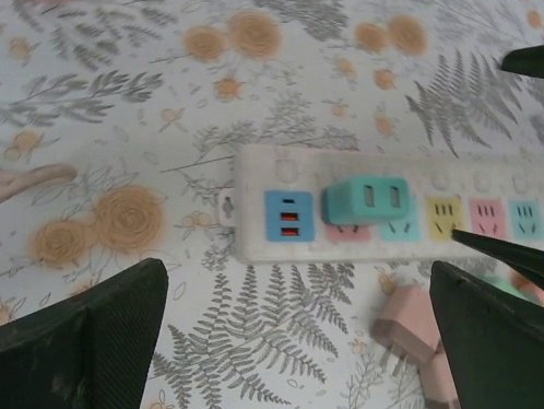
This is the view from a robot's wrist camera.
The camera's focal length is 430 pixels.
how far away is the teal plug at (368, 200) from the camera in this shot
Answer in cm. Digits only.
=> 25.0
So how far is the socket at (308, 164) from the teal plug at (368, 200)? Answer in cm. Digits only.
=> 6.0
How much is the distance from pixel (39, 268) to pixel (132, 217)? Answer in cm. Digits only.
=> 6.1
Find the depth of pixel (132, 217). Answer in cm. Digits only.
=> 28.2
